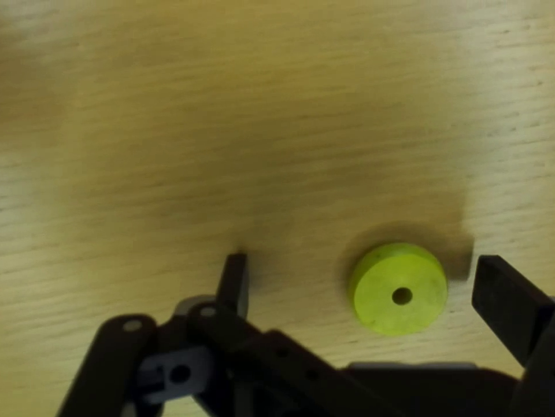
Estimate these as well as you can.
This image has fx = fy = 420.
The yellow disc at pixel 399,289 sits sixteen centimetres from the camera.
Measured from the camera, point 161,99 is fourteen centimetres away.
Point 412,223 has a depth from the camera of sixteen centimetres.
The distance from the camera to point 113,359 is ten centimetres.
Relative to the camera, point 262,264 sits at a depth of sixteen centimetres.
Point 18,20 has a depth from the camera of thirteen centimetres.
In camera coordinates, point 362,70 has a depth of fourteen centimetres.
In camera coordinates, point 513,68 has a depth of fourteen centimetres.
